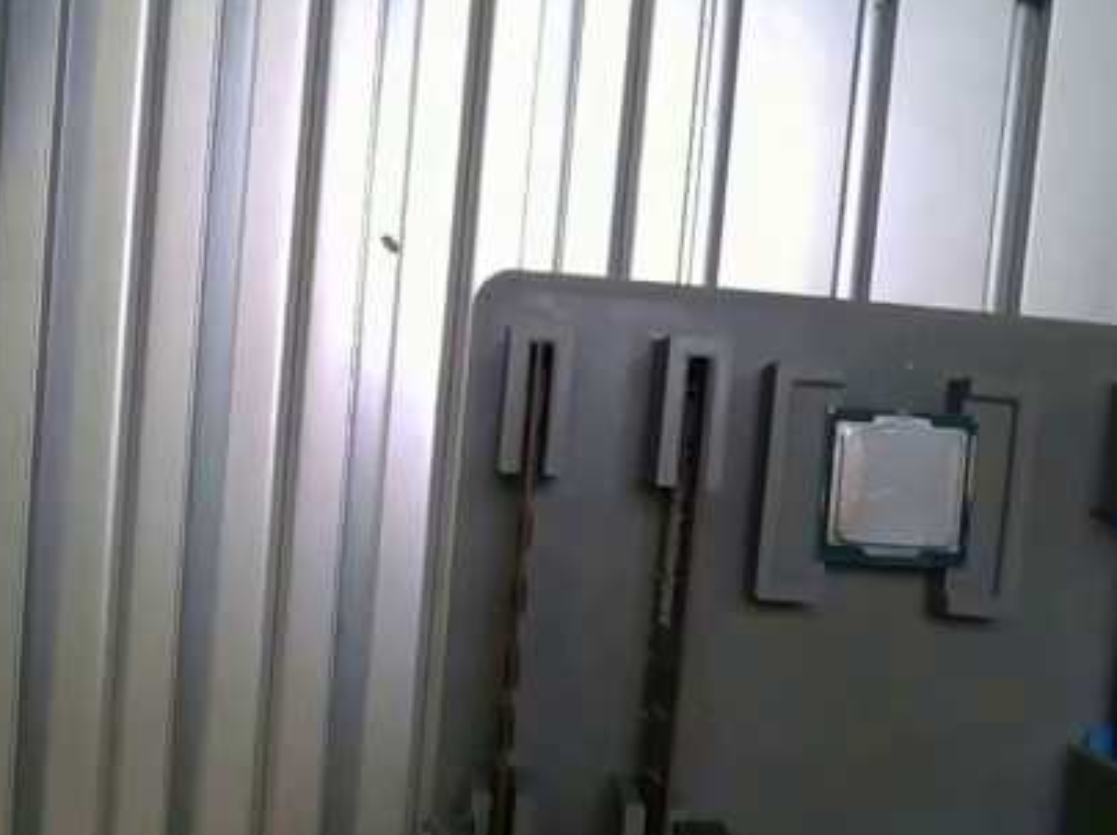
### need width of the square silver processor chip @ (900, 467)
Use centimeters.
3.4 cm

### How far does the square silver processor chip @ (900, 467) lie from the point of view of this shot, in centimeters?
26.0 cm

